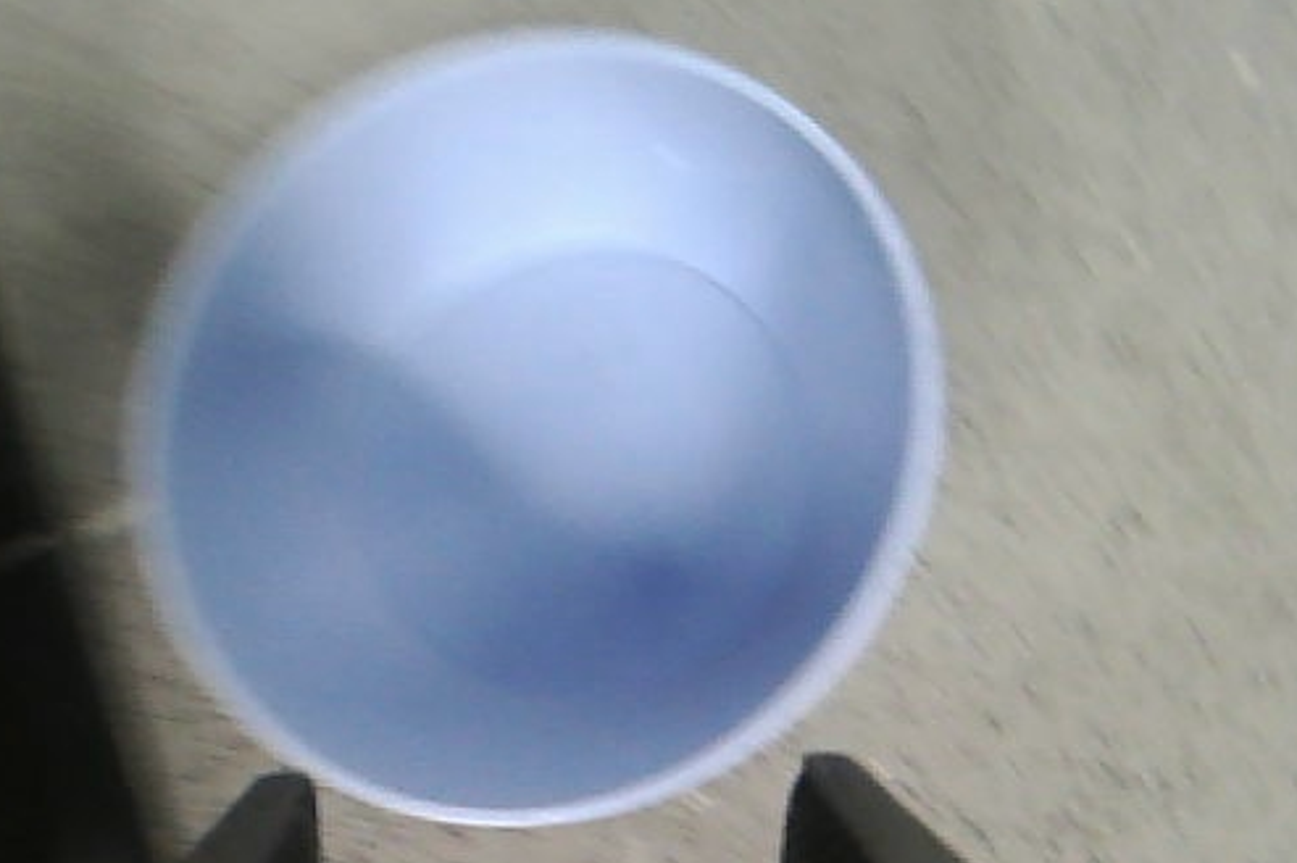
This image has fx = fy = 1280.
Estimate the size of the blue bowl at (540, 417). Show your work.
Actual span ≈ 15.1 cm
Edge pixels: (245, 725), (831, 139)
Span in pixels = √((831 - 245)² + (725 - 139)²) = 829 px
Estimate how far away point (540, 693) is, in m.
0.286
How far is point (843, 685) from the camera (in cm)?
28.7
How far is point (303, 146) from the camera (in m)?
0.262
